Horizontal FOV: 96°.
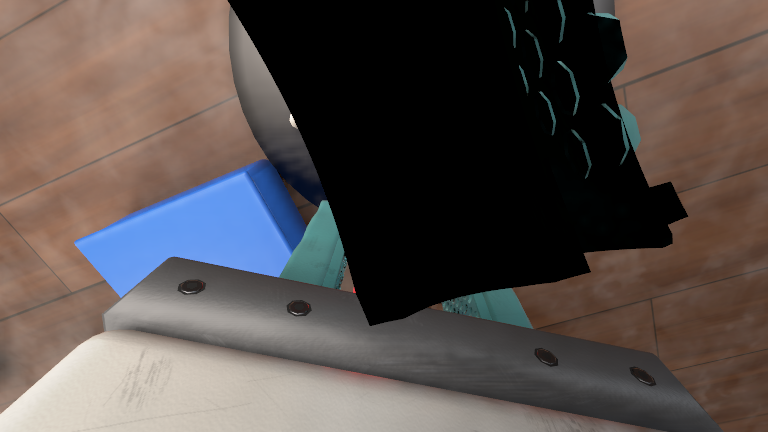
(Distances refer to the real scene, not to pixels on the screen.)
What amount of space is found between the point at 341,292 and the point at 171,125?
33.7cm

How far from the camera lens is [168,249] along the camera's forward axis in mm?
313

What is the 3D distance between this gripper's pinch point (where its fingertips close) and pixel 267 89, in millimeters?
191

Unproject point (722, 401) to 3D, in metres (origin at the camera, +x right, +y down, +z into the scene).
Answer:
(0.434, 0.238, 0.445)

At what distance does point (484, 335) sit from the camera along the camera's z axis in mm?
72

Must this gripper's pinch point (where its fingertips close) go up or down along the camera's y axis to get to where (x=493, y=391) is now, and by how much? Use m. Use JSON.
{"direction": "down", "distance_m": 0.034}

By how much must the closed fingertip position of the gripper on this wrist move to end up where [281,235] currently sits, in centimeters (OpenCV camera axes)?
(-9.7, 2.0, 11.8)

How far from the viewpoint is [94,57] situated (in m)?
0.31

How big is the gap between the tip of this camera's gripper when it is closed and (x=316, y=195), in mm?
172

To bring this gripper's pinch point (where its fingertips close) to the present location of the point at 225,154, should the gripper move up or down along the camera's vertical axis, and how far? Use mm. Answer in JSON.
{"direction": "up", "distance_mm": 57}

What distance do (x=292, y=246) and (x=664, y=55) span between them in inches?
14.12

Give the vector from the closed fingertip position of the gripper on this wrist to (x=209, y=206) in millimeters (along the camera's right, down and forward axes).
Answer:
(-155, -5, 108)

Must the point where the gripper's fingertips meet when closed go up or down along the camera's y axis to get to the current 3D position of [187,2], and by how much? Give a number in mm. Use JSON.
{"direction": "up", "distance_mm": 175}

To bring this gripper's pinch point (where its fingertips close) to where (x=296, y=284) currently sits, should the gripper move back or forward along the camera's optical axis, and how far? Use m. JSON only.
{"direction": "back", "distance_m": 0.112}

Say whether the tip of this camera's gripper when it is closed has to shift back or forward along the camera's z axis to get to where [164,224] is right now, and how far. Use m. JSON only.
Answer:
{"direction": "forward", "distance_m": 0.117}

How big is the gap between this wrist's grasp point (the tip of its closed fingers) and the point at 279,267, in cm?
17.4

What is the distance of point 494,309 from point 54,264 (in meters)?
0.51

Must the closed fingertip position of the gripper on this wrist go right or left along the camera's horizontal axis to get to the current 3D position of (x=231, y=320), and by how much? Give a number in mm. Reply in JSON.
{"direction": "left", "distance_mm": 35}

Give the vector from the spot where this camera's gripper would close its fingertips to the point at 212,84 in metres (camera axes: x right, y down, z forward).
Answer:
(-0.163, -0.116, 0.129)

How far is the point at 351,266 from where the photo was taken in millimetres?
20
